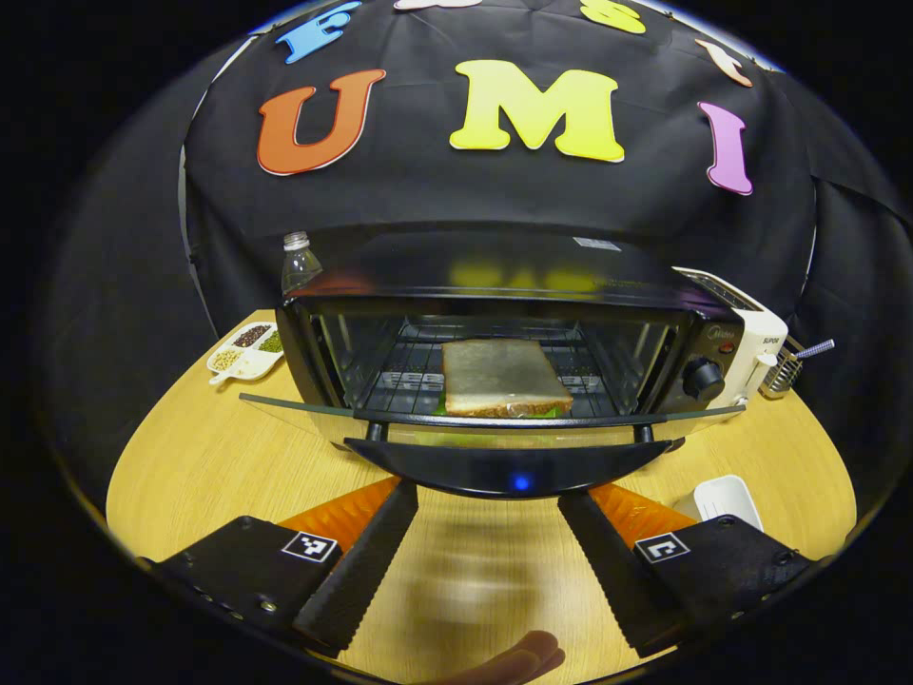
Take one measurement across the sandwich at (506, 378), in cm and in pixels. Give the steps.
Physical span: about 9.8 cm
Edge pixels: (444, 378), (557, 378)
Span in the image = 557 - 444 = 113 px
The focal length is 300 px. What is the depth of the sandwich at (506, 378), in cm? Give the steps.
Depth = focal length * physical span / span in the image = 300 * 9.8 / 113 = 26.0 cm
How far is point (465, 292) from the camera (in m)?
0.161
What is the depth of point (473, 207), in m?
0.500
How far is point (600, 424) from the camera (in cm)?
12.1
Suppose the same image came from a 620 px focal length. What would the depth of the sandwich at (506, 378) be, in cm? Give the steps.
Depth = focal length * physical span / span in the image = 620 * 9.8 / 113 = 53.8 cm
